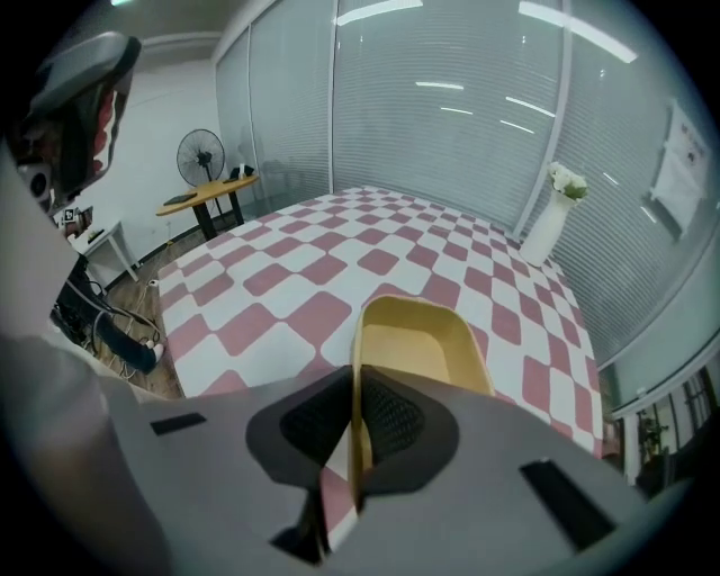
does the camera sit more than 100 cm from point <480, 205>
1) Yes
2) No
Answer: 2)
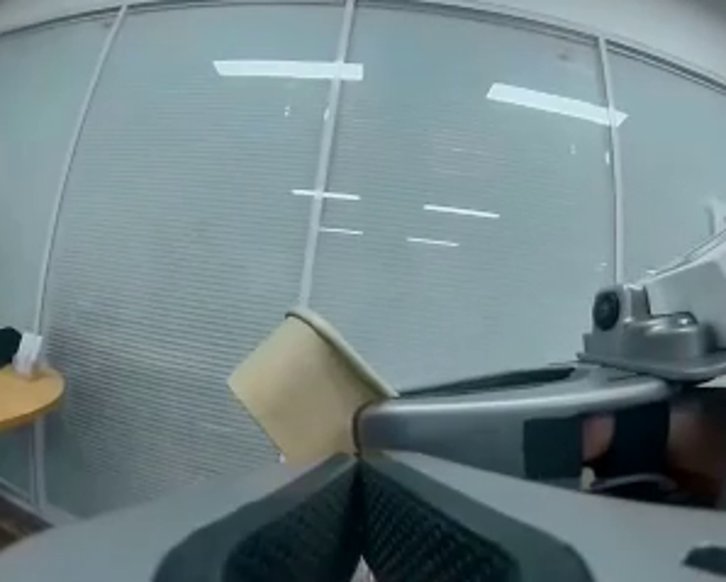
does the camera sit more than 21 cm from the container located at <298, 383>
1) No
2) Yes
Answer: 1)
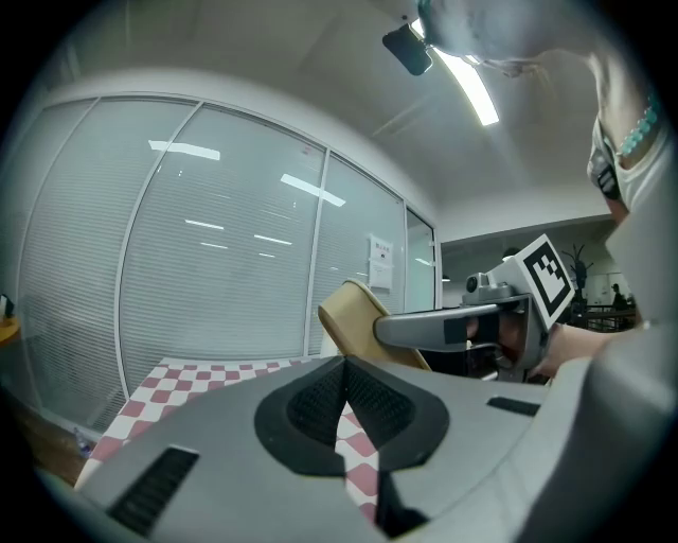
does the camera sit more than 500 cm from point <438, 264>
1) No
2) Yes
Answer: 1)
